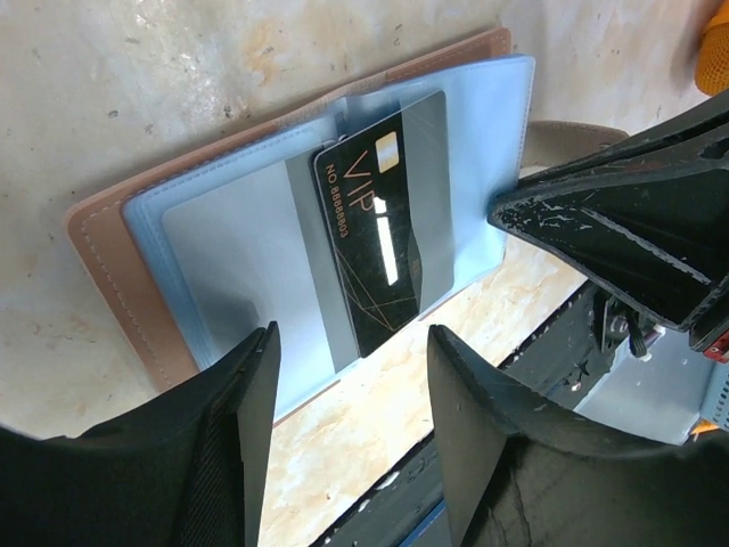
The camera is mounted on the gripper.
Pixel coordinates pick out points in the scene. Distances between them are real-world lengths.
Between the point at column 459, row 286 and the point at column 583, row 380, the distance is two hundred eleven millimetres.
The range from the camera to the point at column 239, row 319 is one hundred fifty millimetres.
Looking at the point at column 583, row 380 and the point at column 256, row 68, the camera sits closer to the point at column 256, row 68.
From the camera, the point at column 586, row 301 is more distant than the point at column 459, row 286 by one hundred seventeen millimetres.
The point at column 586, row 301 and the point at column 256, row 68 sit about two hundred seventy-six millimetres from each other.
Relative to the camera, the point at column 701, row 296 sits at a depth of one hundred sixty-three millimetres.
The range from the camera to the point at column 324, row 263 is one hundred fifty-nine millimetres.
